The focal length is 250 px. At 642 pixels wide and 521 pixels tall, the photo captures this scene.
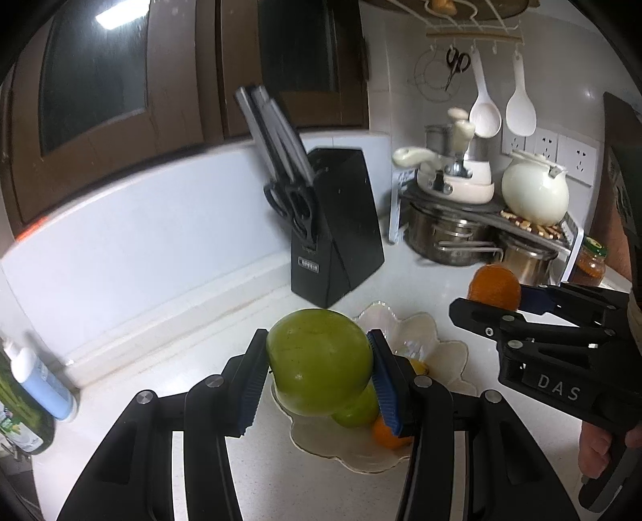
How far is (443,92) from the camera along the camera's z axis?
386 mm

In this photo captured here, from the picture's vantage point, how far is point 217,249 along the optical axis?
349 mm

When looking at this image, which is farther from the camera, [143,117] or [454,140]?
[454,140]

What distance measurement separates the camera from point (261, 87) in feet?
0.662

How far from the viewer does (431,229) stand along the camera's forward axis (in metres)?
0.446

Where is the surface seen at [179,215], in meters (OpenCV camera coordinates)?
(-0.187, -0.078, 0.290)

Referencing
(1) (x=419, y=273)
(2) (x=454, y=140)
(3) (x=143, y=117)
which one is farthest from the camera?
(1) (x=419, y=273)

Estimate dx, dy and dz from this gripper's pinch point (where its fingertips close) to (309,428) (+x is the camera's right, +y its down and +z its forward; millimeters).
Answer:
(-7, 106, 60)

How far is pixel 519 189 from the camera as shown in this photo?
0.322m

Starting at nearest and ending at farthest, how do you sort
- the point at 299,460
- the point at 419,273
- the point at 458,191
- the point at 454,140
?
the point at 299,460, the point at 454,140, the point at 458,191, the point at 419,273

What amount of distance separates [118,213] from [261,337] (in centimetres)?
28.1

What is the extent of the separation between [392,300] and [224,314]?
0.277 metres

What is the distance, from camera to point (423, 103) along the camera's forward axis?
0.448 metres

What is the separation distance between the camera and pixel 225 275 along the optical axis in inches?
14.78

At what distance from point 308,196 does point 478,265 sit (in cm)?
41.0

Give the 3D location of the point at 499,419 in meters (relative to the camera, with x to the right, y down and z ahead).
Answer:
(0.054, 0.044, 0.048)

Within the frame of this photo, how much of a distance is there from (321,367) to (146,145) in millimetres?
341

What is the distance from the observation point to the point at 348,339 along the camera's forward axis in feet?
0.297

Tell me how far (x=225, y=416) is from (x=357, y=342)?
0.055 m

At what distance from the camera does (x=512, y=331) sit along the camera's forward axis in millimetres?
87

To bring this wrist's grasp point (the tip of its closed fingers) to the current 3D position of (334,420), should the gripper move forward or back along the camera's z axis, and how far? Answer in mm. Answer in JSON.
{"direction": "forward", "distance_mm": 70}

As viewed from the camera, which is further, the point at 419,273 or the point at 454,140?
the point at 419,273

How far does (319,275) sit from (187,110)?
30.8cm

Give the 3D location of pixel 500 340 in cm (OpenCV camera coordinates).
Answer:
(8.7, 3.2, 9.1)

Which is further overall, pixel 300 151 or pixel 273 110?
pixel 300 151

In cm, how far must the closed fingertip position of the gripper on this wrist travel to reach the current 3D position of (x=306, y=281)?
25.9

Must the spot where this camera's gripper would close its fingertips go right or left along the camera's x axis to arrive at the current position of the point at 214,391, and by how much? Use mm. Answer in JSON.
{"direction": "left", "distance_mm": 33}
